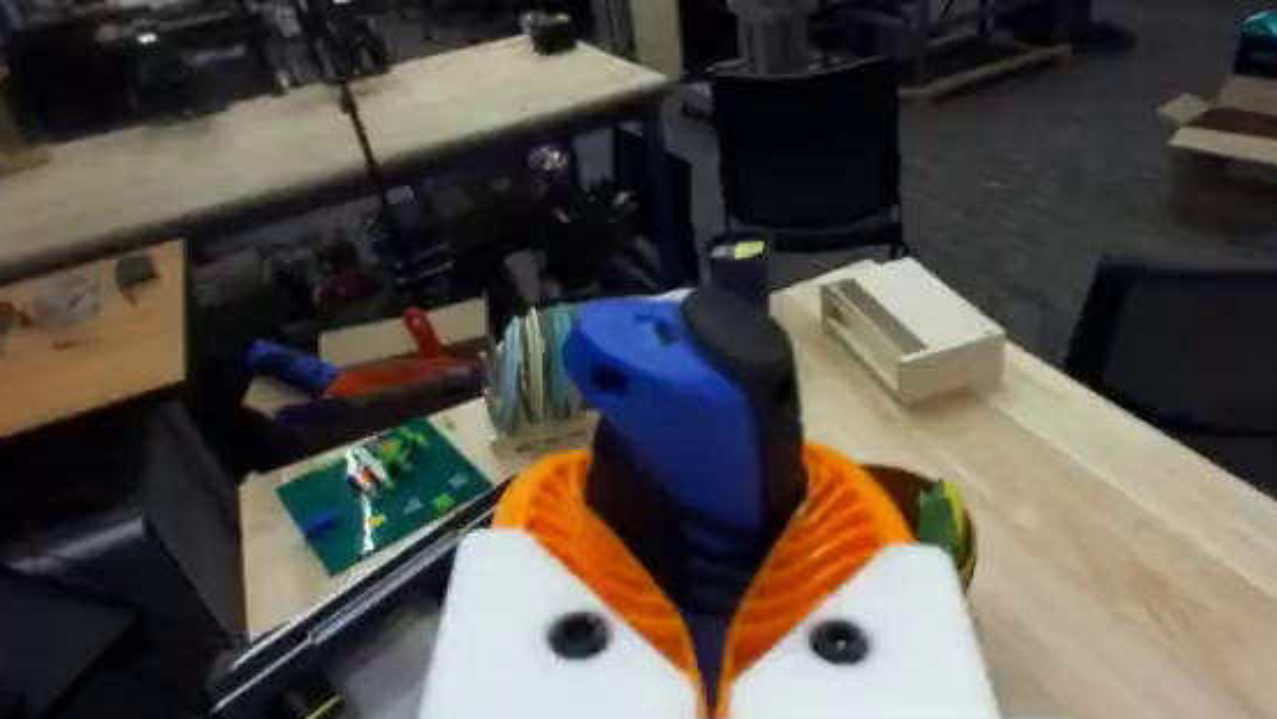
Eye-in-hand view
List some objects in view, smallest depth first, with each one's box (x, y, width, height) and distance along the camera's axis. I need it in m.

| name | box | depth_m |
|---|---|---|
| white wooden box | [820, 257, 186, 147] | 0.841 |
| orange tool | [324, 308, 151, 89] | 1.259 |
| black chair | [712, 58, 194, 197] | 2.104 |

